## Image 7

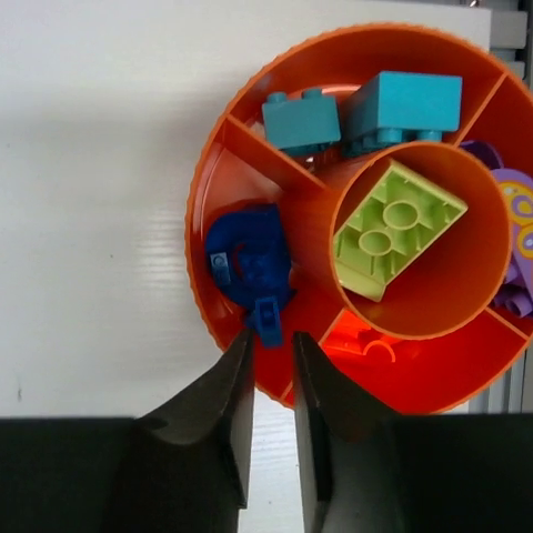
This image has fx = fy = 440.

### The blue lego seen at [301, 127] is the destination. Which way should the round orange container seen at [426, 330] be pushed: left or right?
Left

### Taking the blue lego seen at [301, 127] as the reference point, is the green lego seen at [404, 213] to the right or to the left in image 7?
Right

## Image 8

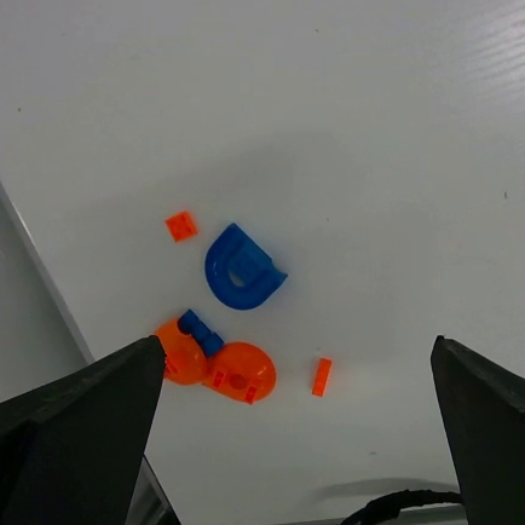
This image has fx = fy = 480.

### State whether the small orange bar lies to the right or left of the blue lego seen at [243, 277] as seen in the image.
Right

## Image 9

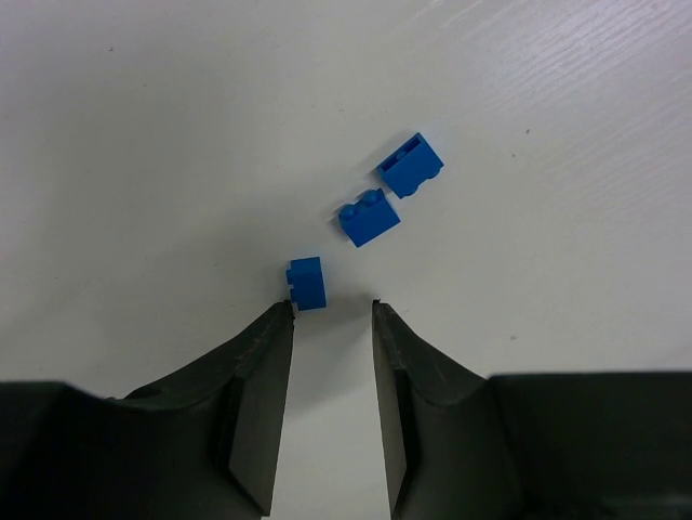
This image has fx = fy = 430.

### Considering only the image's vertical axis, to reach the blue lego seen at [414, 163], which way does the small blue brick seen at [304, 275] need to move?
Up

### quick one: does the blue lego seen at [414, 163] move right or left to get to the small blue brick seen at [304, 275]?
Left

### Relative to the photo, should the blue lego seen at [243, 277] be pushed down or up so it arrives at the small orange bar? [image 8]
Down

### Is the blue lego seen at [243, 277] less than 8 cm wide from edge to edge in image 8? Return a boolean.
True

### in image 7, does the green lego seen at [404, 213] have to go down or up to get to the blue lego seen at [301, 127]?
Up

